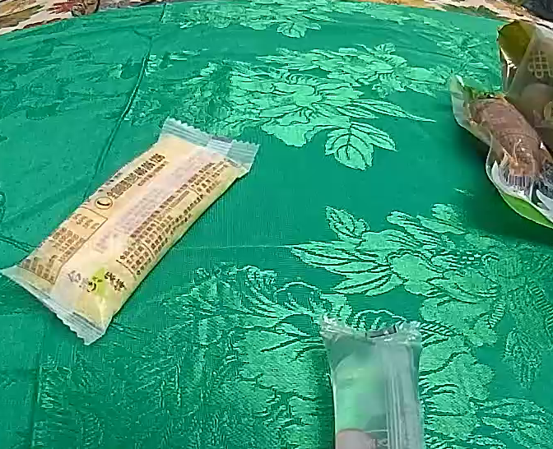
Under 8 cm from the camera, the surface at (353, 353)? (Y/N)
N

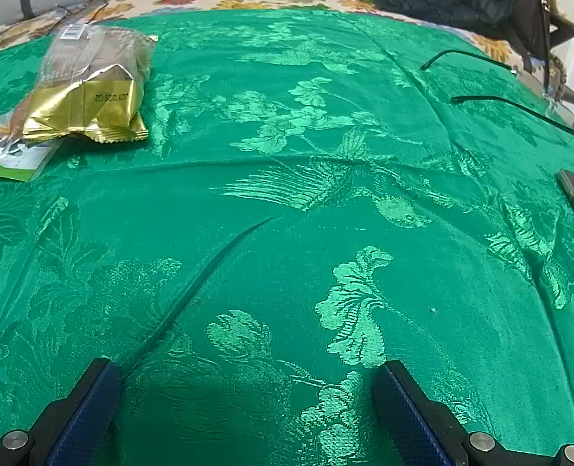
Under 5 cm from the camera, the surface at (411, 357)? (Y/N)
N

